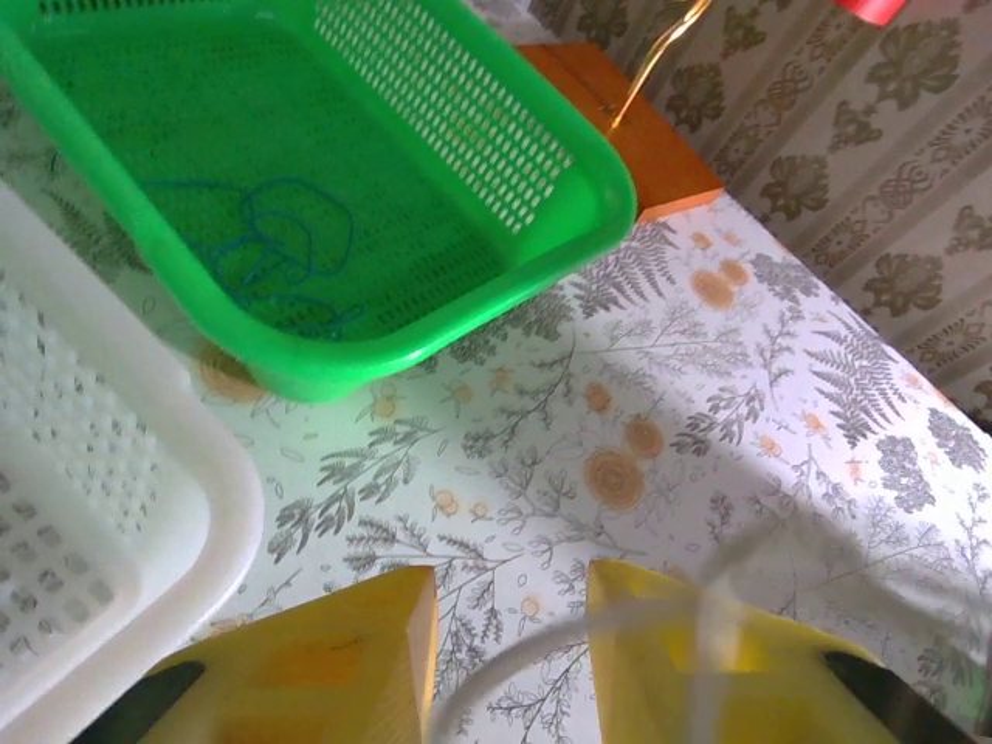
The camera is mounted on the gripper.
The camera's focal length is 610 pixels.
To centre the white basket at (x=132, y=496) in the shot, which way should the camera pan, left or right?
=> left
From the viewpoint of someone looking out from the camera, is the white basket at (x=132, y=496) on their left or right?
=> left
